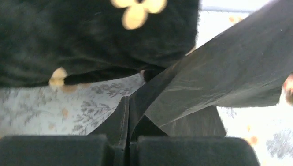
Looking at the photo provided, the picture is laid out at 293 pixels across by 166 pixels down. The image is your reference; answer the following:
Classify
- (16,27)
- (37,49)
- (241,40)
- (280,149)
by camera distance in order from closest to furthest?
1. (241,40)
2. (16,27)
3. (37,49)
4. (280,149)

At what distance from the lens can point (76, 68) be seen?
15.04 inches

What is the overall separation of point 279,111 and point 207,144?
79.8cm

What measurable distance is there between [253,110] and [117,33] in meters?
0.533

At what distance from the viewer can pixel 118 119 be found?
98 millimetres

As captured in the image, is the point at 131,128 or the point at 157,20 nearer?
the point at 131,128

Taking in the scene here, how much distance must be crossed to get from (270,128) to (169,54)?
1.516 feet

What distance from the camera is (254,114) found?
0.642 metres

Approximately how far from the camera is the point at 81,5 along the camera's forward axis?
0.294 m

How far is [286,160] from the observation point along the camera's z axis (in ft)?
2.080

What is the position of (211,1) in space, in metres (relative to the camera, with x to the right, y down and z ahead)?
(0.243, -0.301, 0.710)

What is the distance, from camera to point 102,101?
473 mm

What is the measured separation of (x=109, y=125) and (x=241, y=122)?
0.619 m

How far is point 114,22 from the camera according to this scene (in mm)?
332

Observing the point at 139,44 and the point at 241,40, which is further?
the point at 139,44

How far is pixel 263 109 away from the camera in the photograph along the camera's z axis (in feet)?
2.175

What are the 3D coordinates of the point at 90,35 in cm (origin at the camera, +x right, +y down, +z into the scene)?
(-9.8, -8.4, 32.3)

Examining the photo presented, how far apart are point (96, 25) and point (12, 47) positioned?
14.0 cm

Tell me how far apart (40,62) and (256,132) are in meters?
0.643

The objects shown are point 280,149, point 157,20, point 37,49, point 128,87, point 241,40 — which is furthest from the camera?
point 280,149

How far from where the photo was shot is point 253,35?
23.1cm

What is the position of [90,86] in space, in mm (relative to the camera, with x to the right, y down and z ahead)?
(-144, 8, 472)

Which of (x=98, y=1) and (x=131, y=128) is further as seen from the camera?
(x=98, y=1)
